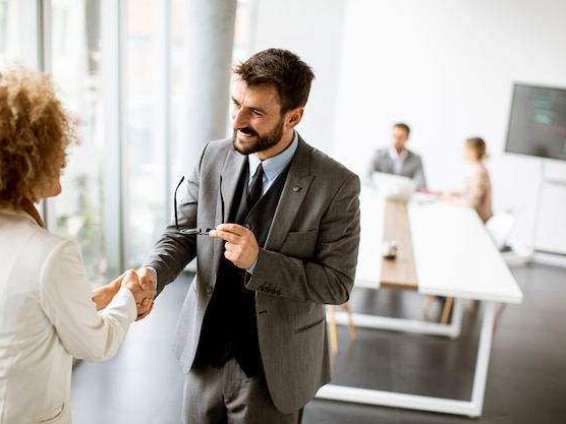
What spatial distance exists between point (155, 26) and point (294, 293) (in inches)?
173

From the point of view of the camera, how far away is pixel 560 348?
16.2 ft

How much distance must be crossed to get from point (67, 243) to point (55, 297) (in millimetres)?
125

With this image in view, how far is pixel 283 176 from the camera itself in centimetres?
207

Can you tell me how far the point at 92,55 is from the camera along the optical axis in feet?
14.6

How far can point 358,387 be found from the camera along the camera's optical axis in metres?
4.05

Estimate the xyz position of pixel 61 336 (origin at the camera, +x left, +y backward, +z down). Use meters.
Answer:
(0.53, -1.49, 0.30)

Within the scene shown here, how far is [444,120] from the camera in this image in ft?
25.1

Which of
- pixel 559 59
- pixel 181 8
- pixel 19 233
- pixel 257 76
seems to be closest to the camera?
pixel 19 233

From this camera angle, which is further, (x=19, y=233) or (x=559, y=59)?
(x=559, y=59)

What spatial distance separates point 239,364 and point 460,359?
2.99 metres

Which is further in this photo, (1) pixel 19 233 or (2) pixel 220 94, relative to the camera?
(2) pixel 220 94

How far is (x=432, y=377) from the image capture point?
169 inches

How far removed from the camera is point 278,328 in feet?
6.70

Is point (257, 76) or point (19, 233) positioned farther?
point (257, 76)

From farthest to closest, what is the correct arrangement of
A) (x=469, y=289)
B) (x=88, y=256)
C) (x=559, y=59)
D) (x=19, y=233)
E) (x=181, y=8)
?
1. (x=559, y=59)
2. (x=181, y=8)
3. (x=88, y=256)
4. (x=469, y=289)
5. (x=19, y=233)

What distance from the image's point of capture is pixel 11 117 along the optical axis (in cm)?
140

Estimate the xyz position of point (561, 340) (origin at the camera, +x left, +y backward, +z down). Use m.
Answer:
(-2.25, -5.11, 1.04)

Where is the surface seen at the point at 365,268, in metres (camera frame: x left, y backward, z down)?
(-0.50, -3.76, 0.34)

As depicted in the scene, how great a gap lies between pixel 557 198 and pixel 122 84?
17.4 feet

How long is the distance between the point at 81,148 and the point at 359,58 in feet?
13.9

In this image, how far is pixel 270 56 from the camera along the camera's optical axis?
1.96 metres

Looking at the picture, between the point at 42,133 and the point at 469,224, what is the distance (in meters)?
4.46
